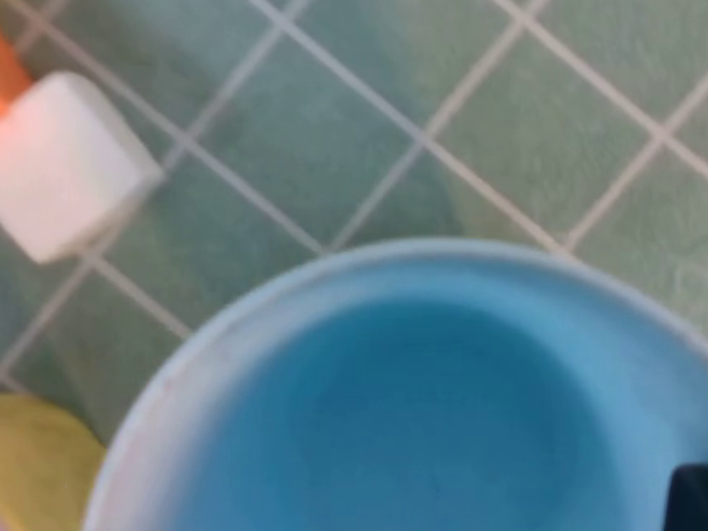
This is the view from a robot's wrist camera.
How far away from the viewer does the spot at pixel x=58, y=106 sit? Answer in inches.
9.2
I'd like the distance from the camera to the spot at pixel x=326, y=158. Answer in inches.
10.3
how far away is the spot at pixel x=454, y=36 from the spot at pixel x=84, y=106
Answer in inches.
3.8
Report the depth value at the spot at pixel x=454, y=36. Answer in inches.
10.2
